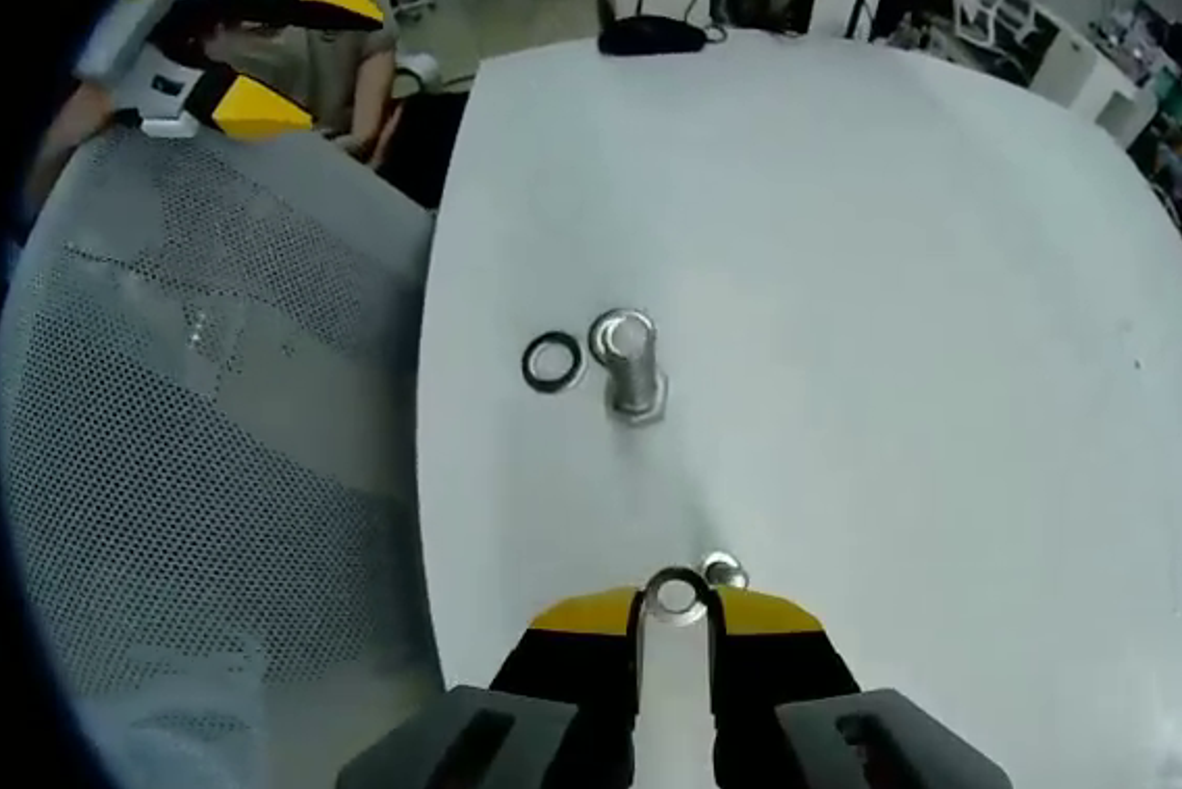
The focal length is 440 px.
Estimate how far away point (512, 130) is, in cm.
31.4
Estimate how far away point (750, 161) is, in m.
0.289
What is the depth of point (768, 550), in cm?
19.9
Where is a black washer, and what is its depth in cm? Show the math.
Location: (554, 338)
Edges: (528, 385), (574, 339)
Apparent span = sqrt((574 - 528)^2 + (385 - 339)^2) = 65 px
Real span ≈ 3.5 cm
Depth = focal length * real span / apparent span = 440 * 3.5 / 65 = 23.7 cm
